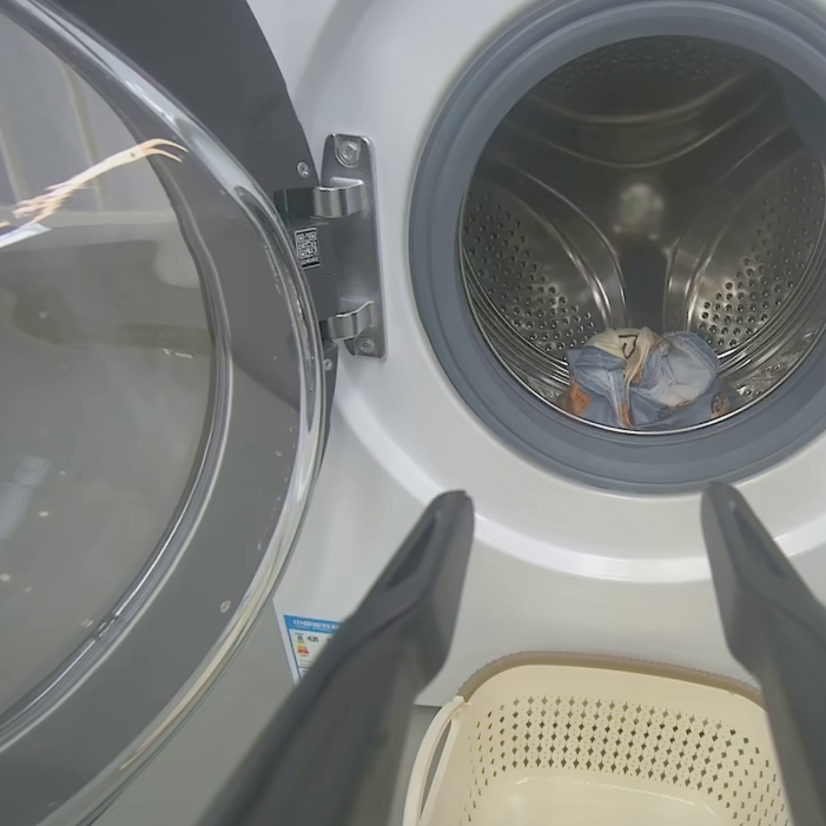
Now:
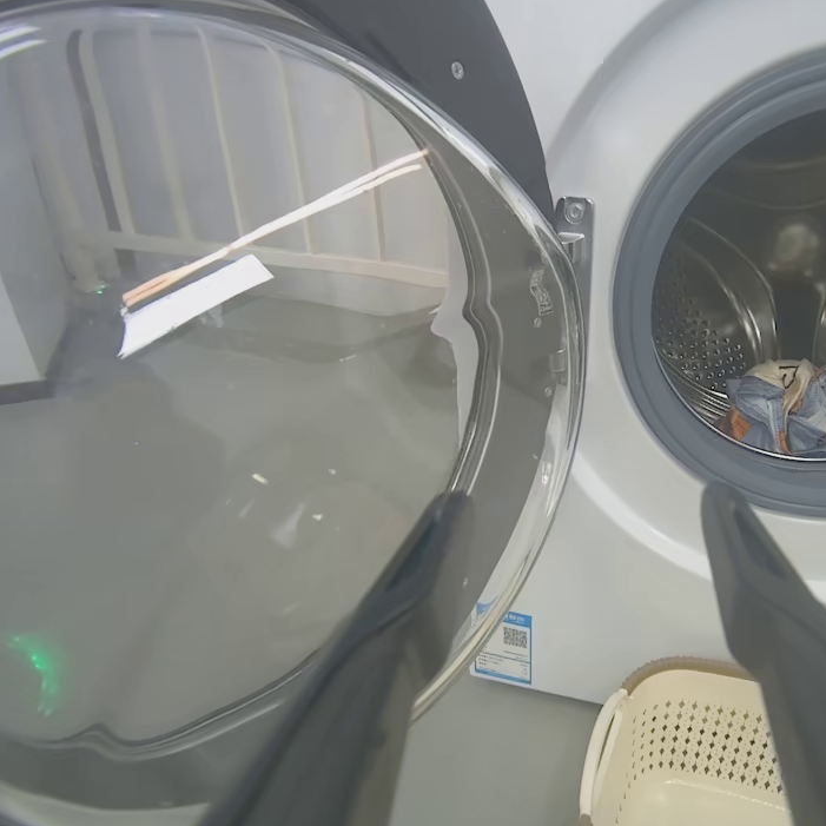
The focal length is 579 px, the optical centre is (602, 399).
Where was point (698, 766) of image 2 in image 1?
[554, 760]
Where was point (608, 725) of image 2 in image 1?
[442, 734]
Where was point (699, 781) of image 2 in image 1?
[559, 776]
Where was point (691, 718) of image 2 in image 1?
[542, 713]
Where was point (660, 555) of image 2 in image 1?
[491, 547]
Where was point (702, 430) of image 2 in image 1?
[532, 407]
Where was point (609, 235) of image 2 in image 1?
[395, 182]
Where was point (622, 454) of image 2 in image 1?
[440, 439]
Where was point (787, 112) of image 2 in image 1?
[589, 41]
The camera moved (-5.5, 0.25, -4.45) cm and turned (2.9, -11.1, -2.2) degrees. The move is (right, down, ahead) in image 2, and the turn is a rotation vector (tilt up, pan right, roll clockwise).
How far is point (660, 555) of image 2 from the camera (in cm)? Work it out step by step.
Same point in image 1: (491, 547)
Lens distortion: small
Without the rotation = (491, 547) rotated by (-2.9, 11.1, 2.2) degrees = (598, 573)
Shift in x = 598 - 660 = -62 px
Pixels from centre = 598 - 602 = -4 px
Depth = (focal length · move right - pixels from centre · move ahead) / shift = (579 · (-5.5) - (-4) · (-4.45)) / (-62) = (-3184.5 - 17.8) / (-62) = -3202.3 / (-62) = 51.7 cm
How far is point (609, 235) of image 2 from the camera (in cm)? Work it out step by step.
Same point in image 1: (395, 182)
Lens distortion: small
Without the rotation = (395, 182) rotated by (-2.9, 11.1, 2.2) degrees = (524, 219)
Shift in x = 524 - 609 = -85 px
Pixels from centre = 524 - 602 = -78 px
Depth = (focal length · move right - pixels from centre · move ahead) / shift = (579 · (-5.5) - (-78) · (-4.45)) / (-85) = (-3184.5 - 347.1) / (-85) = -3531.6 / (-85) = 41.5 cm
